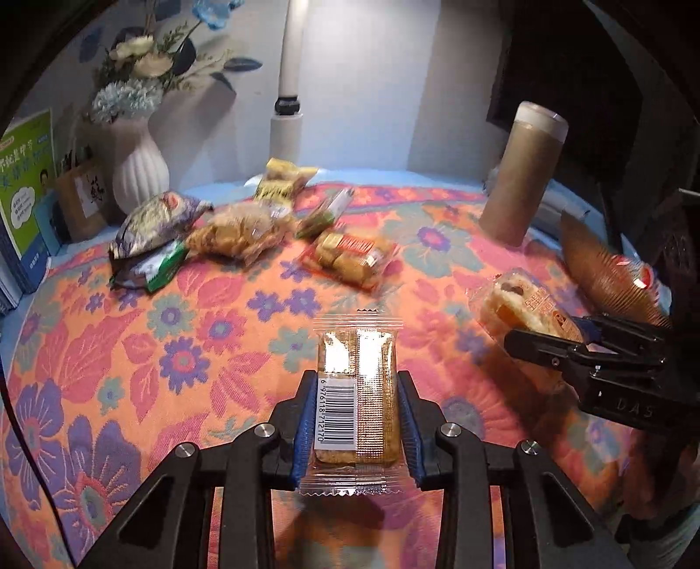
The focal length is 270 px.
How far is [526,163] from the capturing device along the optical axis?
0.23 meters

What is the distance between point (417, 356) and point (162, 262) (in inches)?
9.06

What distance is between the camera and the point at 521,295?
5.80 inches

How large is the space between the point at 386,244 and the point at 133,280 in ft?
0.79

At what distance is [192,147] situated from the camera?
1.067ft

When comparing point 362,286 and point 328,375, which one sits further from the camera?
point 362,286

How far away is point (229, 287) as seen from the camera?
211 millimetres

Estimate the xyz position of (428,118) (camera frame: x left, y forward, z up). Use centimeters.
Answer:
(-15.5, 42.3, 38.3)

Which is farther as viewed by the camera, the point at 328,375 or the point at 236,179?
the point at 236,179

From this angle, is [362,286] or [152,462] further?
[362,286]

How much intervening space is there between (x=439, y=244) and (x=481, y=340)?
0.435 feet

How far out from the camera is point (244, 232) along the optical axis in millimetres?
216

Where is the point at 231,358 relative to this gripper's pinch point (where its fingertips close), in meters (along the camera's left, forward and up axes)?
(0.080, 0.036, 0.002)

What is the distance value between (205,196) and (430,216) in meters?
0.34

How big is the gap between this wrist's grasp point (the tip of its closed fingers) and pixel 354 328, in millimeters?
26

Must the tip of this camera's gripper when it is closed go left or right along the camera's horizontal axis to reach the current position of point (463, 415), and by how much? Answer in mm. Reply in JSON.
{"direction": "right", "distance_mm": 73}

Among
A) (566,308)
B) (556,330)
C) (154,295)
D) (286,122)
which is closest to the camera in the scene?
(556,330)

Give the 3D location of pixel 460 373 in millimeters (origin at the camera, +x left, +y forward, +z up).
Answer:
(-79, 179, -45)

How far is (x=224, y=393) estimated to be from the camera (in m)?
0.15

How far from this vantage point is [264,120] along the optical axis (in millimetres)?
343

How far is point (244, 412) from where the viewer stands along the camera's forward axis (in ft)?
0.47

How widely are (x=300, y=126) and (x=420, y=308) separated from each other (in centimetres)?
30.5

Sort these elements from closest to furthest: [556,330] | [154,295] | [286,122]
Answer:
[556,330], [154,295], [286,122]

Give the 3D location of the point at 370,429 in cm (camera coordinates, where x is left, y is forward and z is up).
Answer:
(-0.8, 10.2, -4.8)

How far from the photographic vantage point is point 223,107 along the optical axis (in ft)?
0.98

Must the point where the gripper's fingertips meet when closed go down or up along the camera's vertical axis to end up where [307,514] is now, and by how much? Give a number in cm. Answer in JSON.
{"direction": "down", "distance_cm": 7.0}

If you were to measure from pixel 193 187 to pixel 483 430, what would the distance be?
0.52 metres
